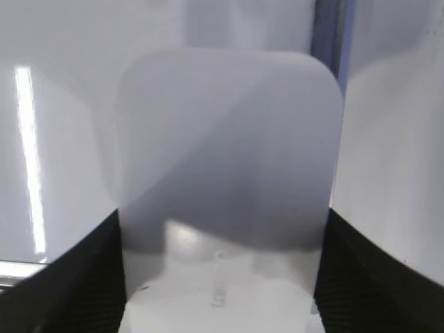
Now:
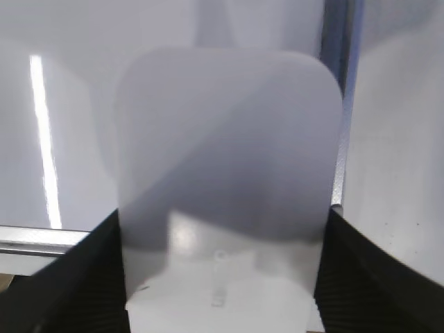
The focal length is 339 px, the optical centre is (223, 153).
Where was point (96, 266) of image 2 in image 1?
on the gripper
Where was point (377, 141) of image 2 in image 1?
[364, 176]
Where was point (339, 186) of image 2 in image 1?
hidden
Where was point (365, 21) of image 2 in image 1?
[351, 57]
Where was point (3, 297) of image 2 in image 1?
on the gripper
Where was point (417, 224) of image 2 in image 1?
[405, 259]
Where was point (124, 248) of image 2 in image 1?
on the gripper
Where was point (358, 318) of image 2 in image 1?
on the gripper
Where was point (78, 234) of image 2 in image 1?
hidden
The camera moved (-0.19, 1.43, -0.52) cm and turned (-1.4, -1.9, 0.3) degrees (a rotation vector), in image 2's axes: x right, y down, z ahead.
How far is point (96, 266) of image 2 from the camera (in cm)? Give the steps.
In image 1: it moves with the camera, so can't triangulate
Estimated depth ≈ 8.3 cm
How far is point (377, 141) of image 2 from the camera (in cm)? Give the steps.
In image 1: (364, 176)
Lens distortion: small
Without the rotation = (364, 176) rotated by (1.4, 1.9, -0.3) degrees = (377, 167)
Disparity in y = 167 − 141 = 26 px
Pixels from centre = 167 − 153 = 14 px
Depth = (focal length × move down − pixels from centre × move ahead) ÷ disparity = (339 × 1.43 − 14 × (-0.52)) ÷ 26 = (484.77 − (-7.28)) ÷ 26 = 492.05 ÷ 26 = 18.9 cm
